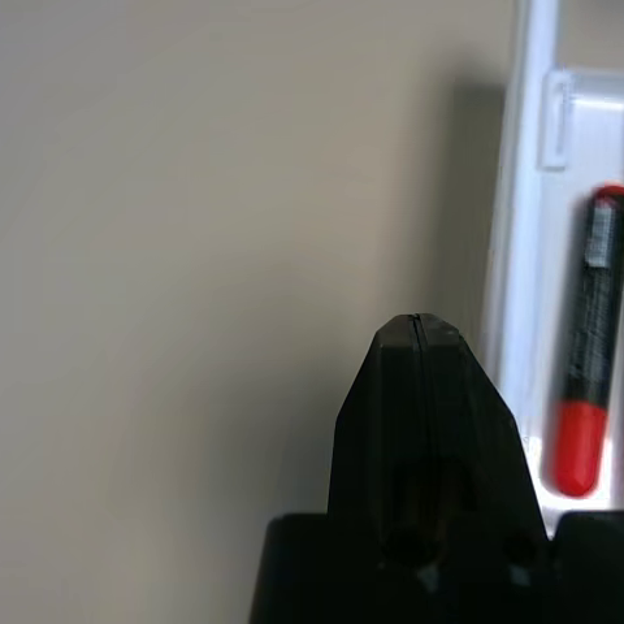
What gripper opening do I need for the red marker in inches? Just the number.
0.7

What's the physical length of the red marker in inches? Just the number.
4.9

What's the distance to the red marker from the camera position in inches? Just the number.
7.3

